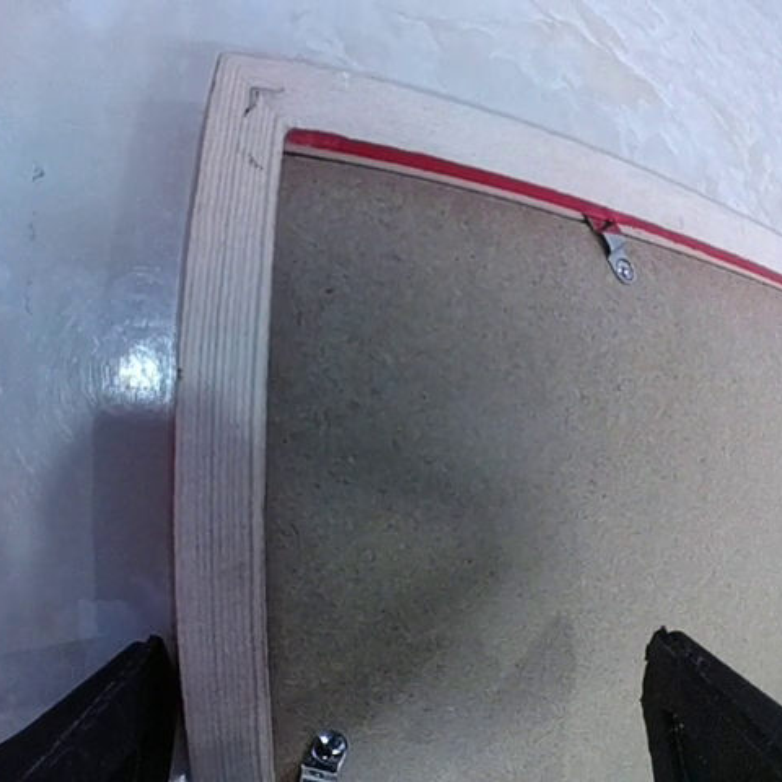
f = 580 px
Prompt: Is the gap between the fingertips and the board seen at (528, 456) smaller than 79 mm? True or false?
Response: true

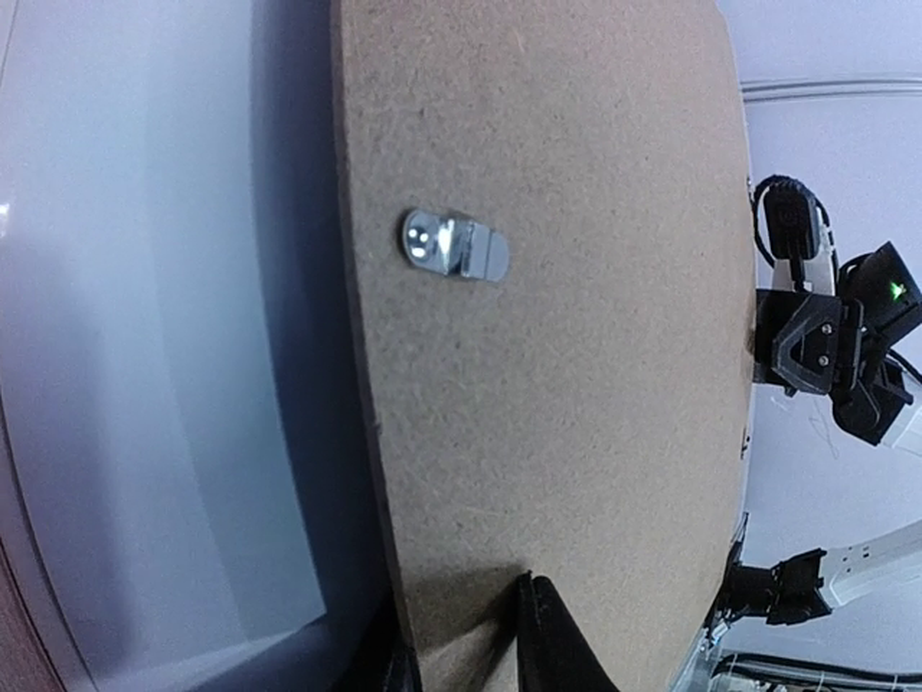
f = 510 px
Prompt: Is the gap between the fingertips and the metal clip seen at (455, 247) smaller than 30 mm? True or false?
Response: false

